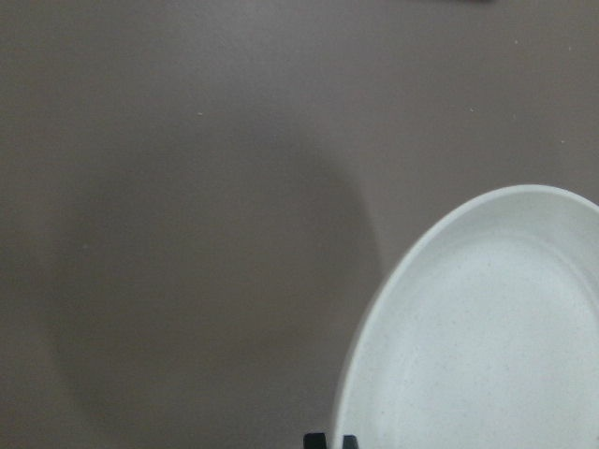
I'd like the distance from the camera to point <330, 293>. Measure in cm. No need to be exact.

30

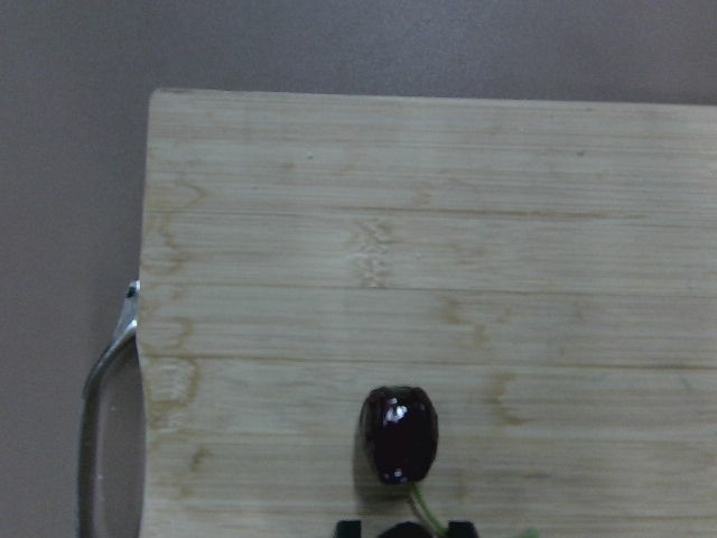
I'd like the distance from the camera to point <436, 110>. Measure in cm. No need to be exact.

17

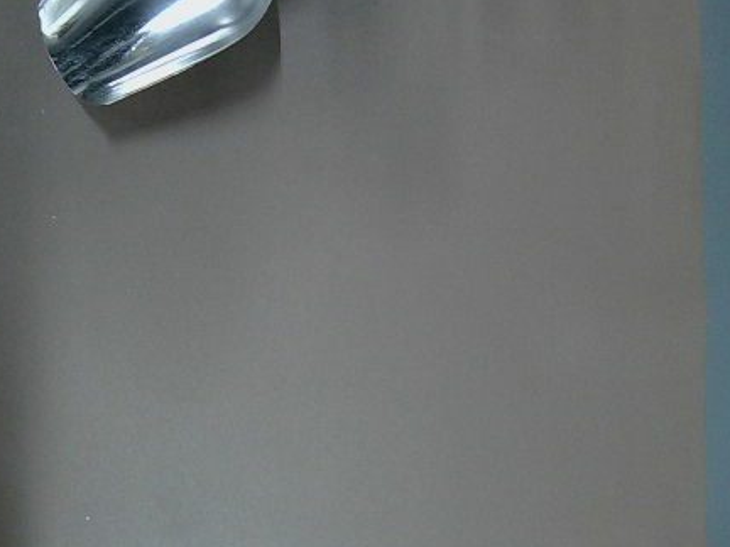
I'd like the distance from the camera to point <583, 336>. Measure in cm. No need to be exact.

51

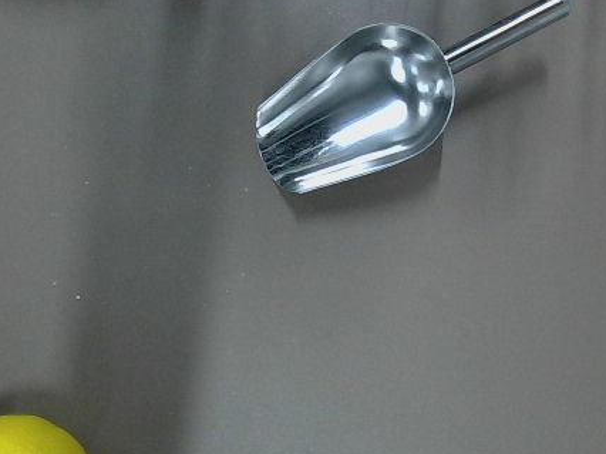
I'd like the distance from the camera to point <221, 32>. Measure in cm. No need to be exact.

51

